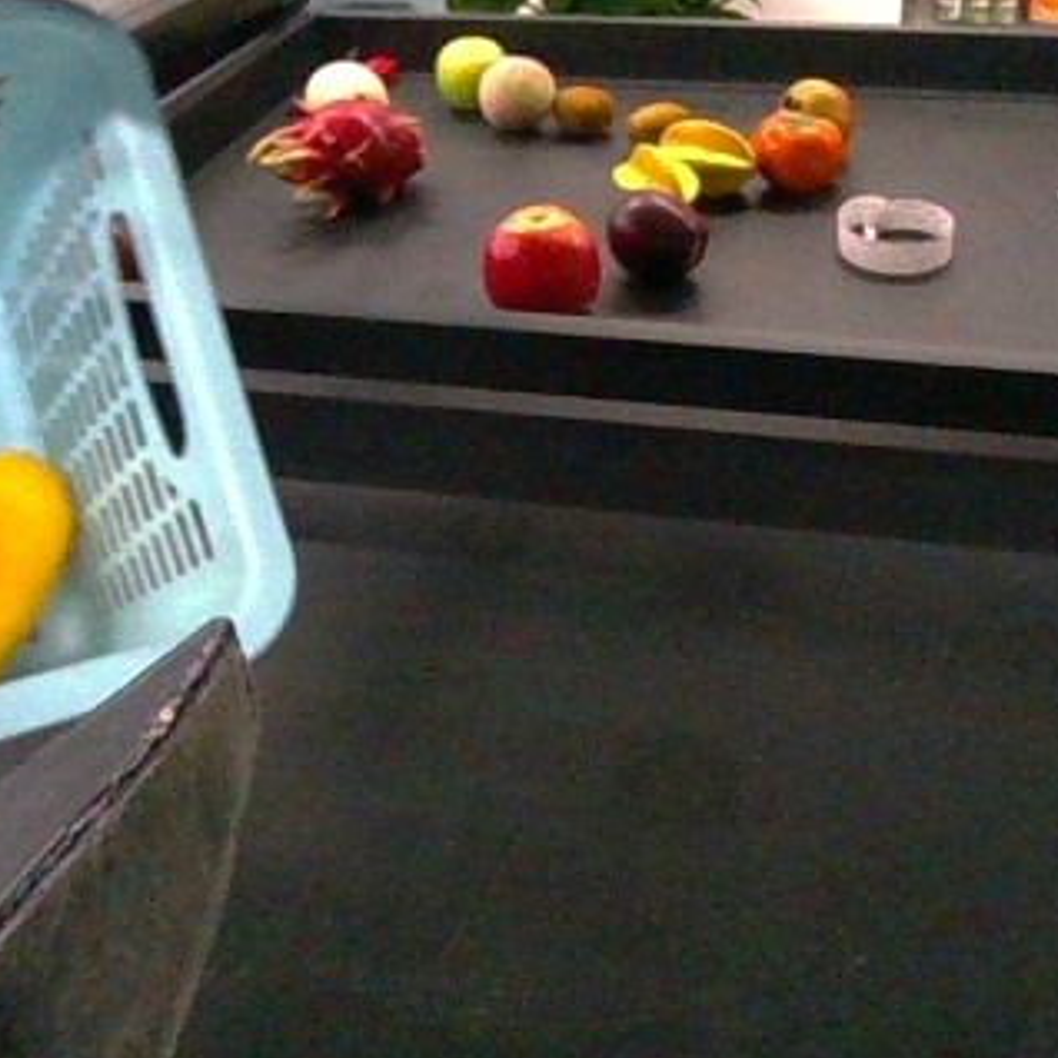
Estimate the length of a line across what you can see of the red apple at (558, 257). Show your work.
True size ≈ 8.9 cm
Edges: (484, 257), (600, 257)
Apparent size = 600 - 484 = 116 px
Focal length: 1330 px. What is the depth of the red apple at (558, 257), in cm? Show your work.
Depth = focal length × true size / apparent size = 1330 × 8.9 / 116 = 102.0 cm
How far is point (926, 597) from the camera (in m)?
0.76
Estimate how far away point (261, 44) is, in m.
1.45
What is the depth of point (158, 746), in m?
0.08
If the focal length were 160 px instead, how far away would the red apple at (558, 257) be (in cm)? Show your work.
Depth = focal length × true size / apparent size = 160 × 8.9 / 116 = 12.3 cm
